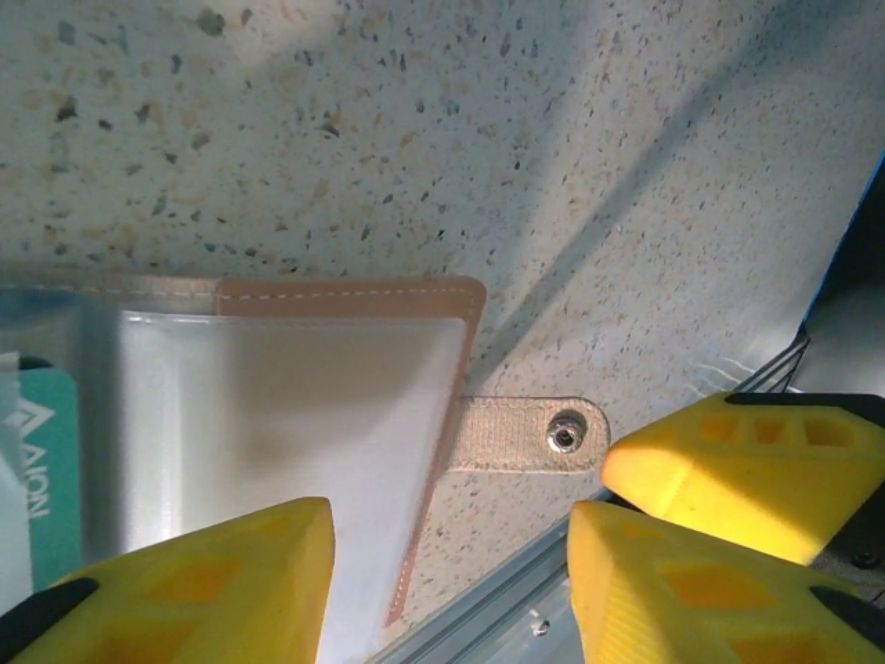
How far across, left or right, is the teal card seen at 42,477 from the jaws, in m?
0.055m left.
